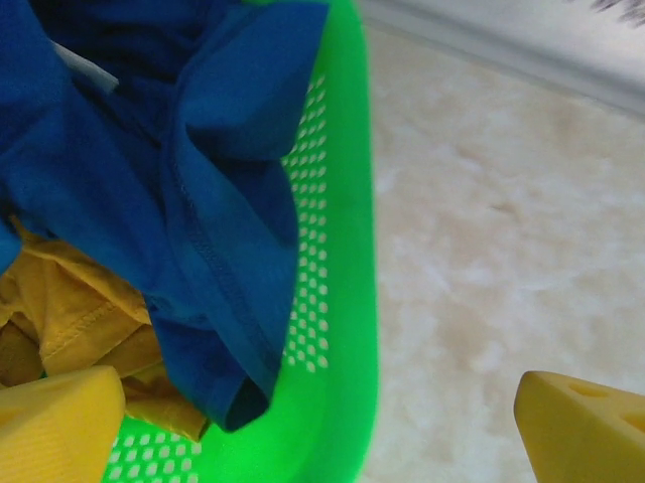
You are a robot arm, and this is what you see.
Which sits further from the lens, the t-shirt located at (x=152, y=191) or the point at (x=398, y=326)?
The point at (x=398, y=326)
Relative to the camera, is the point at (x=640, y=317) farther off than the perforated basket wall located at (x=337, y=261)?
Yes
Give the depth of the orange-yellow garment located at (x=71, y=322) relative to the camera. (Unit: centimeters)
18.2 centimeters
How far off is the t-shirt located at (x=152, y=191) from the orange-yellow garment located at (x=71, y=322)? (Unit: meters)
0.077 meters
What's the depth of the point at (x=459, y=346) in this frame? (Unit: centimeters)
26.1 centimeters
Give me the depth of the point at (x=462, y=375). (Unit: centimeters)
25.8 centimeters
